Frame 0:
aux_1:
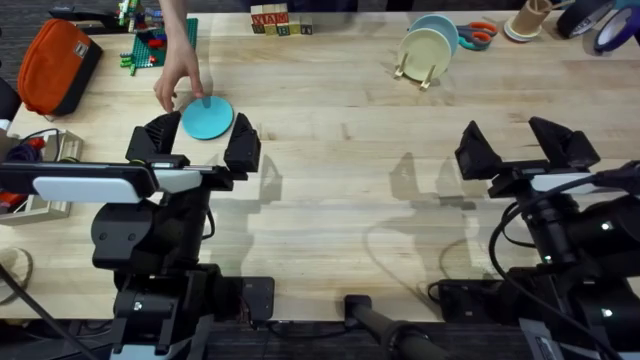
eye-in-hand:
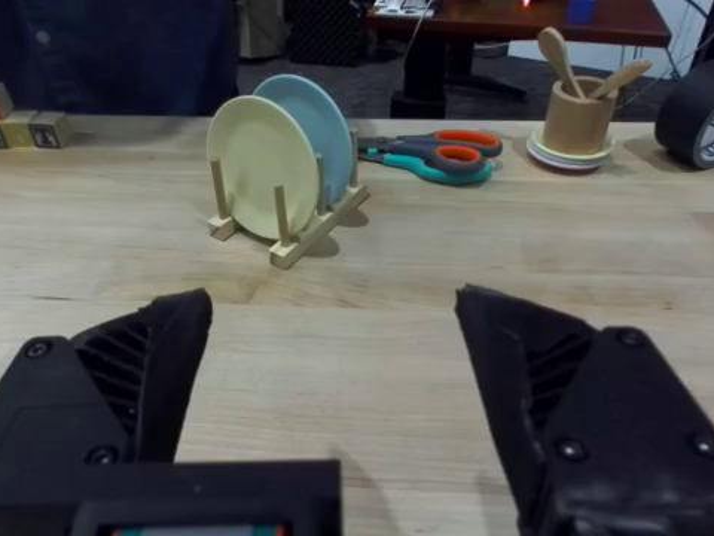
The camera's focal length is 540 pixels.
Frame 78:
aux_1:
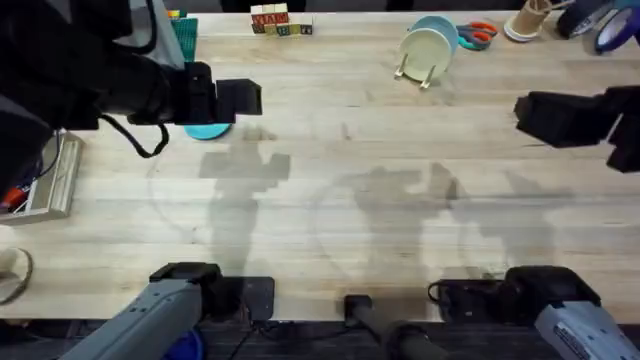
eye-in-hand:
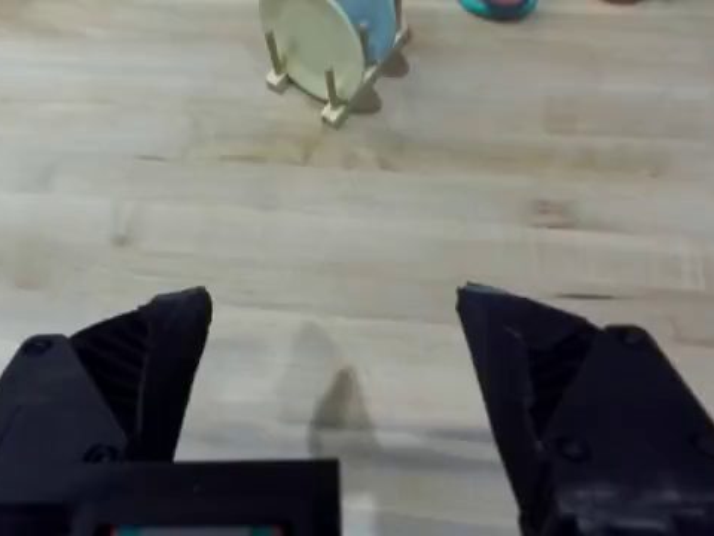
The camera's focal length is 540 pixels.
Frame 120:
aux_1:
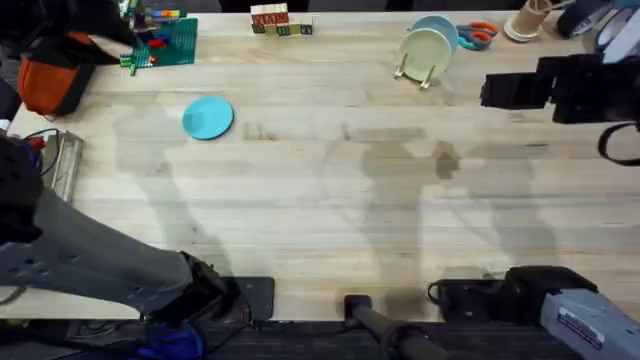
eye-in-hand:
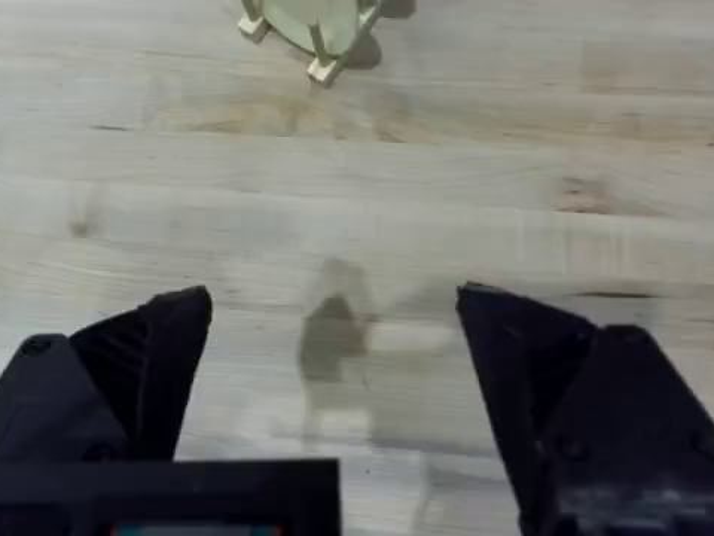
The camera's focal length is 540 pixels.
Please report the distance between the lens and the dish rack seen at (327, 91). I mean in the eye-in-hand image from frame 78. It's roughly 0.478 meters from the lens.
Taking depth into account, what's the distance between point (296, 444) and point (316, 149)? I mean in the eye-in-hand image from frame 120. It's about 0.221 meters.
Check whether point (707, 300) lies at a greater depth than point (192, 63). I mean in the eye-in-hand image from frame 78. no
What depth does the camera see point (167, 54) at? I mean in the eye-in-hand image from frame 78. Depth: 0.543 meters.
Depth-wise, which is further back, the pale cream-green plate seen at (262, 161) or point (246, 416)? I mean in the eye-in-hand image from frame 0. The pale cream-green plate seen at (262, 161) is deeper.
